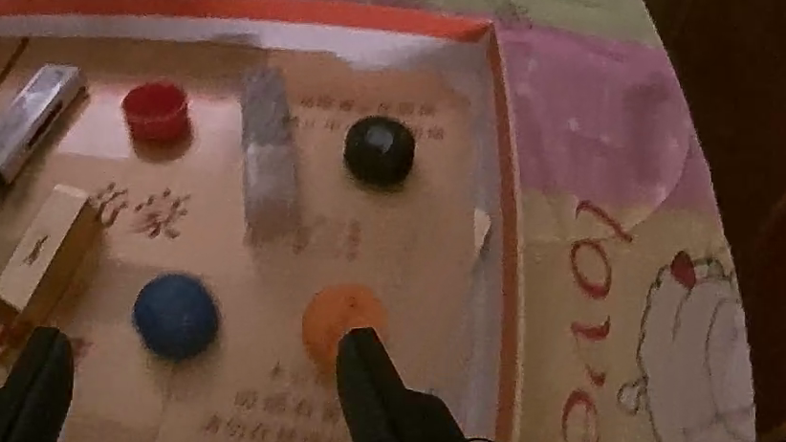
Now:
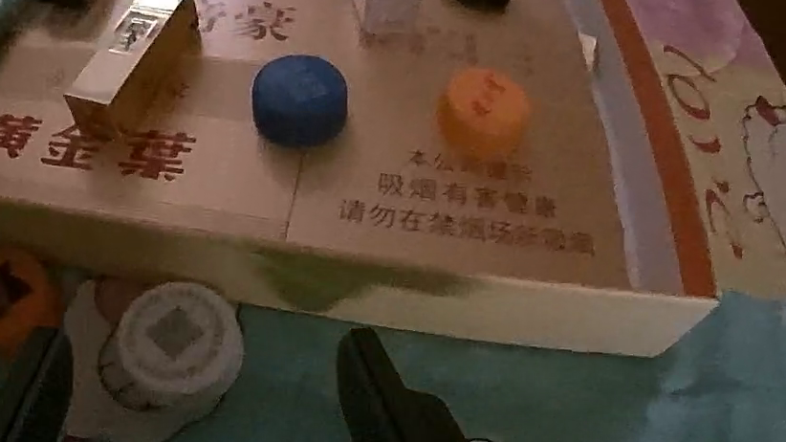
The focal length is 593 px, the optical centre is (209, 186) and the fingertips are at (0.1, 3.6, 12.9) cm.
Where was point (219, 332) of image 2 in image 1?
out of view
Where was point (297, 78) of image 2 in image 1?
[169, 305]
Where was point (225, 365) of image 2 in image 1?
out of view
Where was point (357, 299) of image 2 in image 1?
out of view
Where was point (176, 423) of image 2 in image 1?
out of view
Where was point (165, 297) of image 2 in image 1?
out of view
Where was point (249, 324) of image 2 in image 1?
out of view
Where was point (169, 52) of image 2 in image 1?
[73, 254]
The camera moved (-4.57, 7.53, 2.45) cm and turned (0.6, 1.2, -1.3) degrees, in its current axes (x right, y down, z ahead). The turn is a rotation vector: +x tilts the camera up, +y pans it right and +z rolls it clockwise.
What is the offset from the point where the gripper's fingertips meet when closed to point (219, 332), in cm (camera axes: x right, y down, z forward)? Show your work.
Match in image 1: out of view, so can't triangulate
Estimated depth ~ 13.4 cm
Right of the camera = (x - centre x) * depth / focal length = (219 - 209) * 13.4 / 593 = 0.2 cm
Down from the camera = (y - centre y) * depth / focal length = (332 - 186) * 13.4 / 593 = 3.3 cm
From the fingertips = (right, down, depth) - fingertips = (0.2, 3.3, 13.4) - (0.1, 3.6, 12.9) = (0.1, -0.3, 0.5) cm
Between the fingers? maybe
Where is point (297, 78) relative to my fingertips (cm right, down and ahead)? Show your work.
Match in image 1: (169, 305)
Lens distortion: small
Corrected for the turn = (169, 305) rotated by (-0.6, -1.2, 1.3) degrees = (154, 311)
Disparity in y = 311 - 78 = 233 px
Pixels from centre = 311 - 186 = 125 px
Depth = (focal length * move down - pixels from centre * move ahead) / disparity = (593 * 7.53 - 125 * 2.45) / 233 = (4465.29 - 306.25) / 233 = 4159.04 / 233 = 17.8 cm
Right of the camera = (x - centre x) * depth / focal length = (297 - 209) * 17.8 / 593 = 2.6 cm
Down from the camera = (y - centre y) * depth / focal length = (78 - 186) * 17.8 / 593 = -3.2 cm
From the fingertips = (right, down, depth) - fingertips = (2.6, -3.2, 17.8) - (0.1, 3.6, 12.9) = (2.5, -6.8, 4.9) cm
Between the fingers? no
